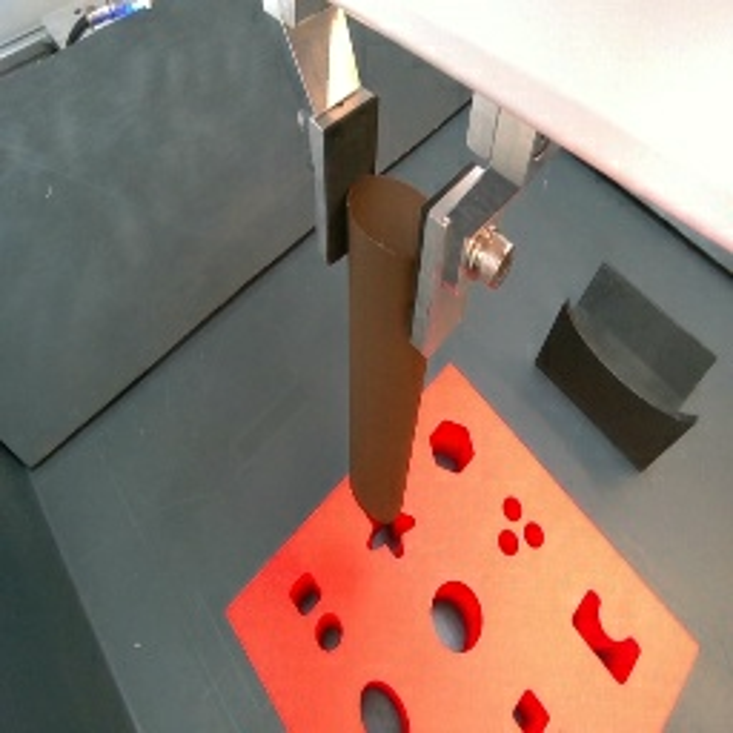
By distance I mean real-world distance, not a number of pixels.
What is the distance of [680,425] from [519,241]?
223mm

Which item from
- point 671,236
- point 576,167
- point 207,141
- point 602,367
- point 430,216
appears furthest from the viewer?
point 576,167

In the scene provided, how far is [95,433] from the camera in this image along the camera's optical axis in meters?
0.407

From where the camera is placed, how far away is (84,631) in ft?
1.092

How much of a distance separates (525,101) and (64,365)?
0.428 m

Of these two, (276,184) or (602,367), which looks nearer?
(602,367)

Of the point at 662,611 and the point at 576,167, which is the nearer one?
the point at 662,611

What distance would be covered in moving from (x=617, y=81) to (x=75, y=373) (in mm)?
440

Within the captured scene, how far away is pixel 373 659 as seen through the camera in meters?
0.292

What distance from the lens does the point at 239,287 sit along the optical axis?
46.2 cm

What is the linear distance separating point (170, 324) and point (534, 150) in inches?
15.65

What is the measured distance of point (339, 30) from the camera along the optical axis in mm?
130

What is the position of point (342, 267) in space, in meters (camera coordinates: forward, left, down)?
(0.486, 0.017, -0.083)

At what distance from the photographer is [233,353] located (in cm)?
44.1

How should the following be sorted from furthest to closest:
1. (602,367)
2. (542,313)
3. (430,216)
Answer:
(542,313) > (602,367) > (430,216)

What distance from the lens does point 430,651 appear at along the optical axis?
29.4cm

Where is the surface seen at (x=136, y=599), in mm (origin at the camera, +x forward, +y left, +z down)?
(351, 175, 136)

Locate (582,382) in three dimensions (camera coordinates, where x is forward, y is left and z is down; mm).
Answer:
(405, -204, 9)

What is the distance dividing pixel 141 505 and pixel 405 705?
0.247m

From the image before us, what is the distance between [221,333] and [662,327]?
43.0 centimetres

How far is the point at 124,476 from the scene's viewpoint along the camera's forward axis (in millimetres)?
391

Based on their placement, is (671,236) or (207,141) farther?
(671,236)

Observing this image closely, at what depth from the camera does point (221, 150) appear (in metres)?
0.439
